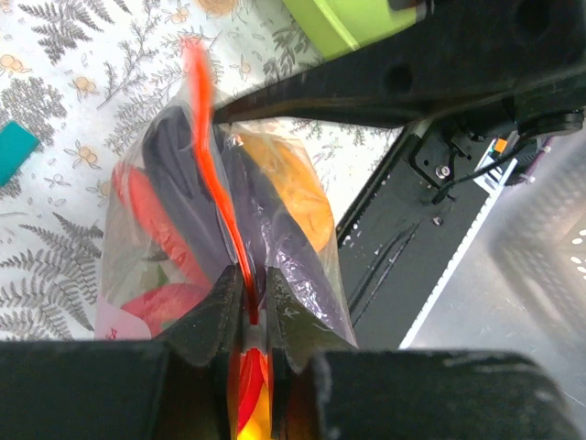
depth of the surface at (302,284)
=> 0.162 metres.
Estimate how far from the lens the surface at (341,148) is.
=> 0.414 metres.
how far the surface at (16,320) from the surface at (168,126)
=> 0.269 metres.
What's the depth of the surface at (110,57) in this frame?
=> 0.339 metres.
